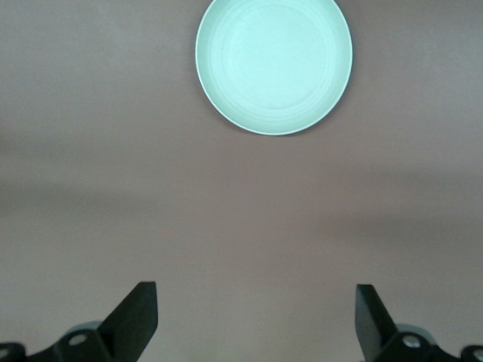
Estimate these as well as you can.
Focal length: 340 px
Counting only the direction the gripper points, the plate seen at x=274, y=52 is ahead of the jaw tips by 36 cm.
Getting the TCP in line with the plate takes 0 cm to the right and 19 cm up.
